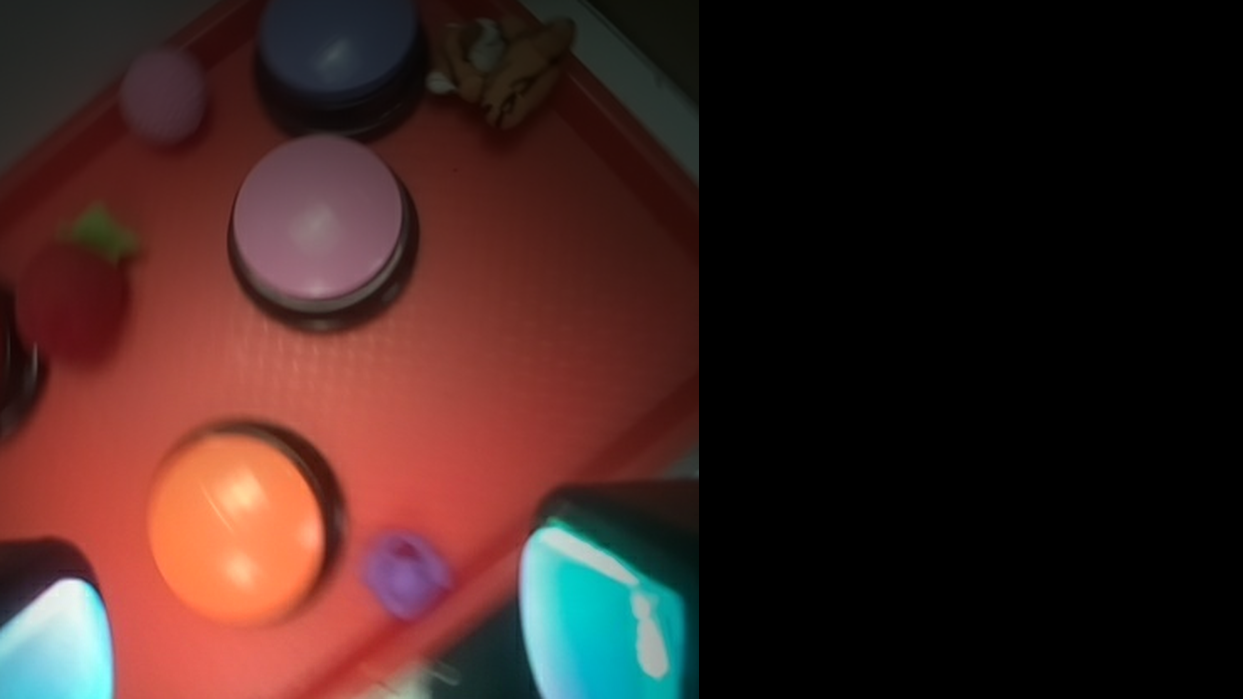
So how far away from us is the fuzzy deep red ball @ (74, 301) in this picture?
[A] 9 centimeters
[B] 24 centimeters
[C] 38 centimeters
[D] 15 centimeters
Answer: [B] 24 centimeters
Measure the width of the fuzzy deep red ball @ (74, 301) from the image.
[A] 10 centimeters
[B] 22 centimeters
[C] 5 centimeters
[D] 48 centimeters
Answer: [C] 5 centimeters
